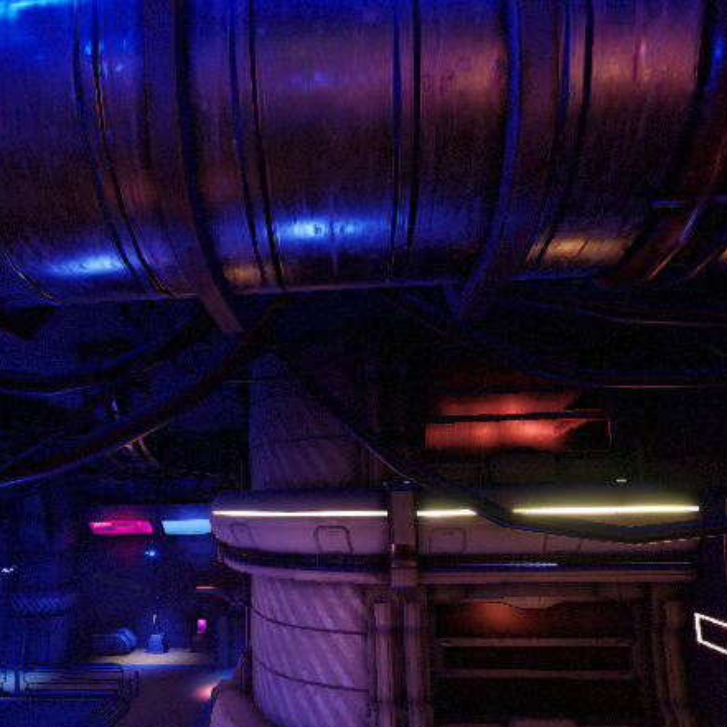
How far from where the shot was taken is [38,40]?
2.43 m

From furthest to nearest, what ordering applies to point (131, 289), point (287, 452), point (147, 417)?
point (287, 452)
point (147, 417)
point (131, 289)

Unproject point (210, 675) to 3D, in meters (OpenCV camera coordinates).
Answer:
(-8.00, 16.27, 25.05)

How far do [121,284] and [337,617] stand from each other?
841 centimetres

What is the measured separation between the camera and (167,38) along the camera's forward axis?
2270 millimetres

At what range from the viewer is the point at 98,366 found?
157 inches

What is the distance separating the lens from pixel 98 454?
144 inches

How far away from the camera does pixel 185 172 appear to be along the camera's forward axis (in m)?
2.28

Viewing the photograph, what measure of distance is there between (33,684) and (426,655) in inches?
986

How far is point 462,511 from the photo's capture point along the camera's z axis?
898 centimetres

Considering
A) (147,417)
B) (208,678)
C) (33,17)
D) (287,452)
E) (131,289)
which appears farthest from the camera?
(208,678)

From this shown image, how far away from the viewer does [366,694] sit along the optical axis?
29.6 ft

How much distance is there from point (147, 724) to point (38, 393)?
22.0 metres

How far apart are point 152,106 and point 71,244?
0.91m

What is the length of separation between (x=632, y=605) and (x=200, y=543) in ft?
88.5

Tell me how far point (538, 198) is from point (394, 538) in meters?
7.18

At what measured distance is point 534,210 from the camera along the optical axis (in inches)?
97.6

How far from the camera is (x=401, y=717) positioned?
8727 millimetres

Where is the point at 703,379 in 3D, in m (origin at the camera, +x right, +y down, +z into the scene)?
(2.20, 0.14, 3.79)

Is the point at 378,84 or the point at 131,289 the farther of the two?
the point at 131,289

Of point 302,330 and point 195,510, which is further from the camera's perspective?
point 195,510

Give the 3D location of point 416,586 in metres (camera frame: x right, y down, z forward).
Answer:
(0.85, 3.77, 8.65)
